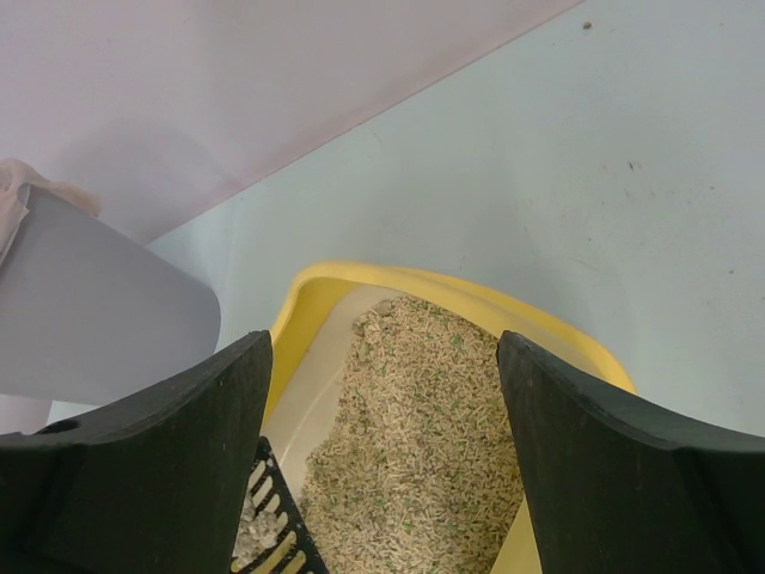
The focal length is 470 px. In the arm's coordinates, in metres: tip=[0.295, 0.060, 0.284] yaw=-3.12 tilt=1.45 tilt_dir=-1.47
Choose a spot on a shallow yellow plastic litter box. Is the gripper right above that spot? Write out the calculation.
Shallow yellow plastic litter box: at (332, 292)
Where the gripper would land: (578, 467)
Error right in the picture ≈ -0.140 m
Error up in the picture ≈ 0.132 m
Picture right, in the arm's axes = (cos(yaw), sin(yaw)) = (cos(-3.12), sin(-3.12)) = (-1.000, -0.022)
Picture up, in the arm's axes = (-sin(yaw), cos(yaw)) = (0.022, -1.000)
Move = error right × picture right + error up × picture up = -0.140 × (-1.000, -0.022) + 0.132 × (0.022, -1.000) = (0.143, -0.129) m
Goal = tip + move = (0.295, 0.060) + (0.143, -0.129) = (0.438, -0.069) m
Length of the move = √(0.143² + (-0.129)²) = 0.193 m
Lined up (within 0.02 m)? 0.193 ≥ 0.02, so no
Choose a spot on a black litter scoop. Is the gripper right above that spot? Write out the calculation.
Black litter scoop: at (277, 544)
Where the gripper would land: (578, 467)
Error right in the picture ≈ -0.126 m
Error up in the picture ≈ -0.052 m
Picture right, in the arm's axes = (cos(yaw), sin(yaw)) = (cos(-3.12), sin(-3.12)) = (-1.000, -0.022)
Picture up, in the arm's axes = (-sin(yaw), cos(yaw)) = (0.022, -1.000)
Move = error right × picture right + error up × picture up = -0.126 × (-1.000, -0.022) + (-0.052) × (0.022, -1.000) = (0.125, 0.055) m
Goal = tip + move = (0.295, 0.060) + (0.125, 0.055) = (0.420, 0.115) m
Length of the move = √(0.125² + 0.055²) = 0.137 m
Lined up (within 0.02 m)? 0.137 ≥ 0.02, so no
